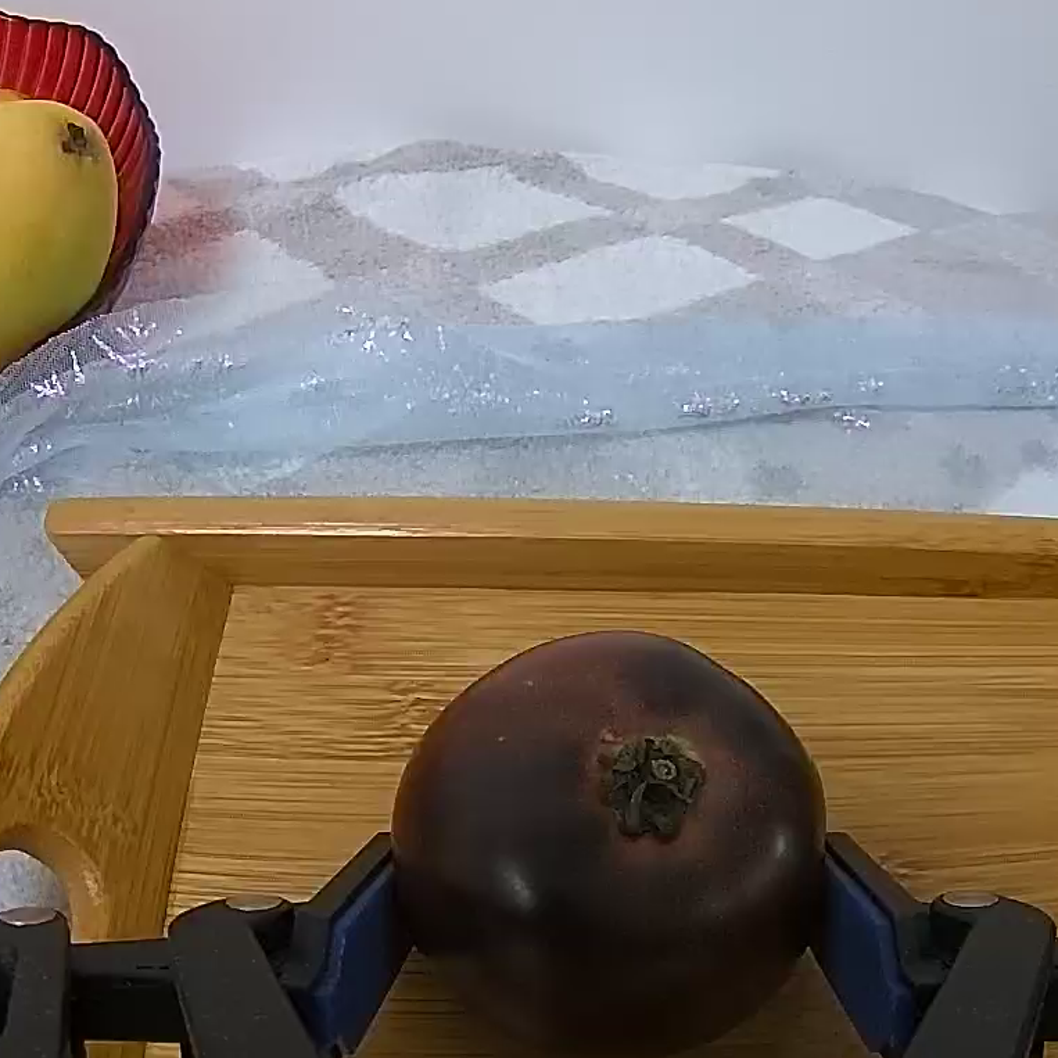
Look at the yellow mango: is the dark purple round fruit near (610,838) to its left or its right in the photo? Right.
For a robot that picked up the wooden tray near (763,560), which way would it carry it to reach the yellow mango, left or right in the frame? Left.
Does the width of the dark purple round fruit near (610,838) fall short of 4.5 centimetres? No.
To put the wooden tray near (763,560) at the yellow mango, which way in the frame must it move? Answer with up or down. Up.
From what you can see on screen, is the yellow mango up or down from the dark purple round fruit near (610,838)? Up.
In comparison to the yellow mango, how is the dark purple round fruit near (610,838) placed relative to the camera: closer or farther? Closer.
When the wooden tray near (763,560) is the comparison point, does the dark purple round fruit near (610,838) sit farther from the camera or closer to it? Closer.
